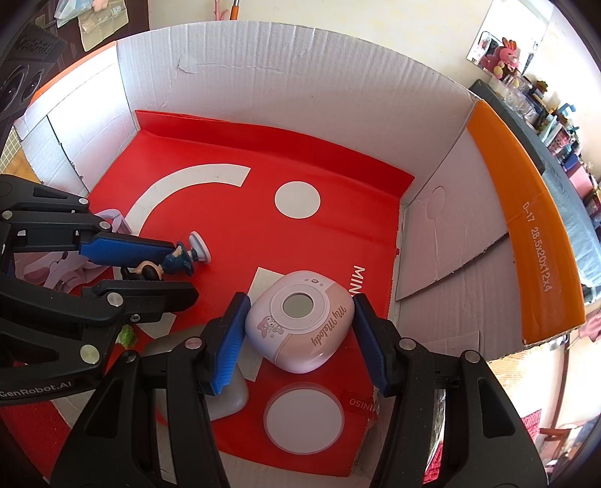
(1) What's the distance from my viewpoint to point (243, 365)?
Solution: approximately 10.8 cm
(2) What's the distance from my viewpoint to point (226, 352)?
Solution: approximately 7.8 cm
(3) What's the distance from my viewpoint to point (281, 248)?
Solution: approximately 14.6 cm
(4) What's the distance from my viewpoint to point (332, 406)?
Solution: approximately 8.7 cm
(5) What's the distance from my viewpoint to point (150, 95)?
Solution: approximately 14.5 cm
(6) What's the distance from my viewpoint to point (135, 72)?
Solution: approximately 12.3 cm
